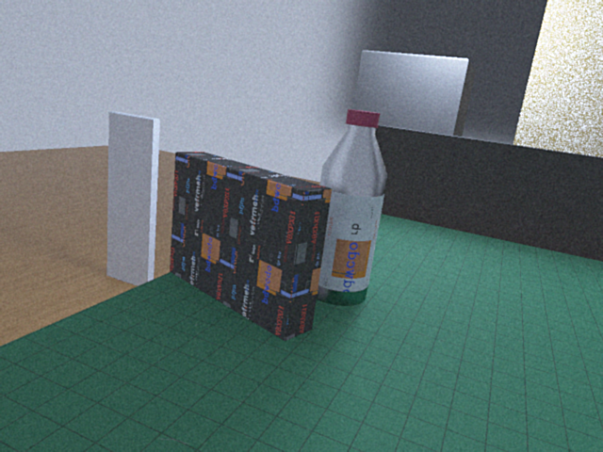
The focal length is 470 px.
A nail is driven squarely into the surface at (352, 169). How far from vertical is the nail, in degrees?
approximately 64°
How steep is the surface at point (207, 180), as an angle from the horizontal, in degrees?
approximately 90°
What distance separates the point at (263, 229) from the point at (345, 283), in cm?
approximately 11 cm
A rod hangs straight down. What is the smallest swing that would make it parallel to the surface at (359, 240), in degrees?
approximately 0°
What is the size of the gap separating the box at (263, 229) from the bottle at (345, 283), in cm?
approximately 5 cm
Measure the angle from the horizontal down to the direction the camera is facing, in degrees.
approximately 16°
